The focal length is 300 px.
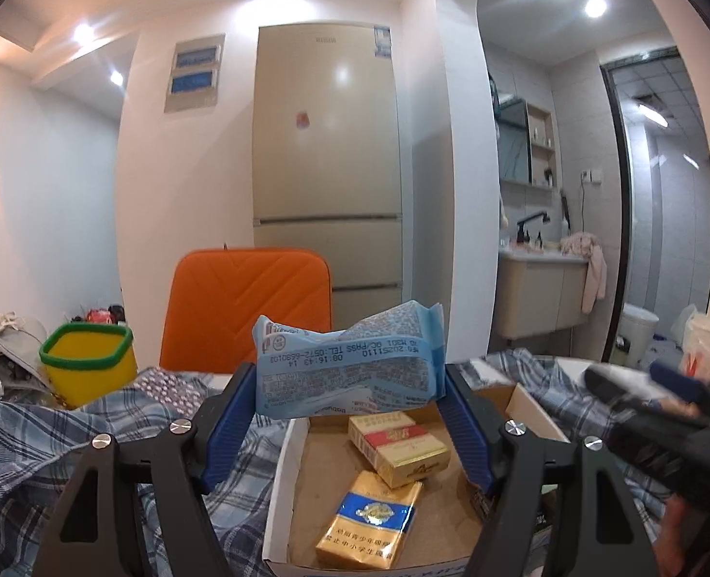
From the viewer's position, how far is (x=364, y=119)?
3.050 feet

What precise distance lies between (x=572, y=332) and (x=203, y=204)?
2.455m

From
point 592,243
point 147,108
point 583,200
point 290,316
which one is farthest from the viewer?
point 583,200

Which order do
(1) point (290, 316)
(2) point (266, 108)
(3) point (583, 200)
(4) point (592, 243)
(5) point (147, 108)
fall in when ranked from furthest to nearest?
(3) point (583, 200) → (4) point (592, 243) → (5) point (147, 108) → (2) point (266, 108) → (1) point (290, 316)

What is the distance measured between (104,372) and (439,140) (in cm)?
138.6

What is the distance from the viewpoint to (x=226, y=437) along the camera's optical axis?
75 millimetres

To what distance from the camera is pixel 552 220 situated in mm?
1702

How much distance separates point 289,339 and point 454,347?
1280 mm

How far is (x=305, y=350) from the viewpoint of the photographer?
10.2 cm

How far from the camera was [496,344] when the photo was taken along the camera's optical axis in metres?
1.706

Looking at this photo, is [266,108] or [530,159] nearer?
[266,108]

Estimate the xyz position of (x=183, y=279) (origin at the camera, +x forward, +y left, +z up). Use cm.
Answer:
(51.1, 33.3, 1.8)

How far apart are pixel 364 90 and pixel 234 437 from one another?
112.6 cm

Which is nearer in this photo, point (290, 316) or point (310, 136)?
point (290, 316)

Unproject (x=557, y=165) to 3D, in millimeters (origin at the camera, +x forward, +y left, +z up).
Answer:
(1619, -1444, 869)

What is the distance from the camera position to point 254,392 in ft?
0.335

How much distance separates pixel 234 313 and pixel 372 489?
39.0 centimetres

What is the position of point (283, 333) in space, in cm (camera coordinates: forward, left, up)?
(10.7, 2.6, -1.7)

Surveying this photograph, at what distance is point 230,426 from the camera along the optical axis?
3.10 inches

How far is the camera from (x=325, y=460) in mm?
242

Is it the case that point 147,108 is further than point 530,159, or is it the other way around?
point 530,159

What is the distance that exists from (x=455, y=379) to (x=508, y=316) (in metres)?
1.431

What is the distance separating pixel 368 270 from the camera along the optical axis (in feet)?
3.419
